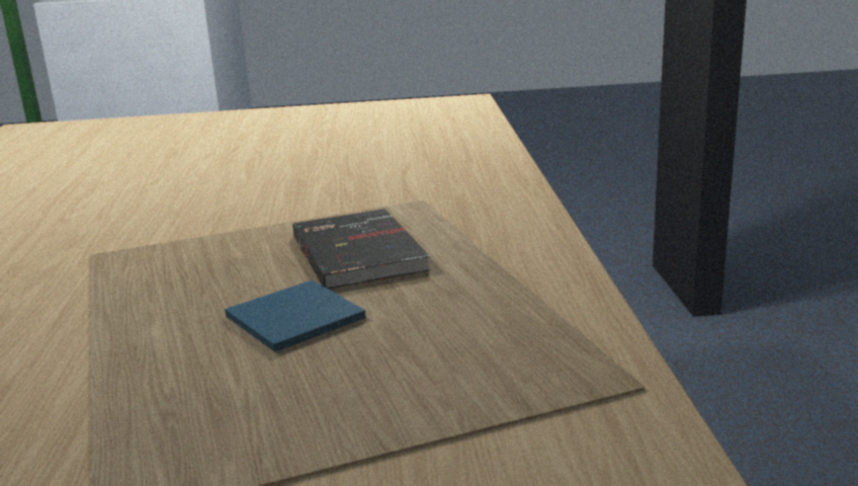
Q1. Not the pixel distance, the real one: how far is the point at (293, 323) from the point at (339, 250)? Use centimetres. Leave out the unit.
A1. 16.2

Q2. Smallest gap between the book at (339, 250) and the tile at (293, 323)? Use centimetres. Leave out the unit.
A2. 0.6

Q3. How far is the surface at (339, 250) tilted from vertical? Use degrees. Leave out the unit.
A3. 90

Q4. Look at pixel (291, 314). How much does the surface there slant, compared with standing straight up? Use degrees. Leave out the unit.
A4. 90

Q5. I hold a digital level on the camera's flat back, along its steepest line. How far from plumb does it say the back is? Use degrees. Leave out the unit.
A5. 21

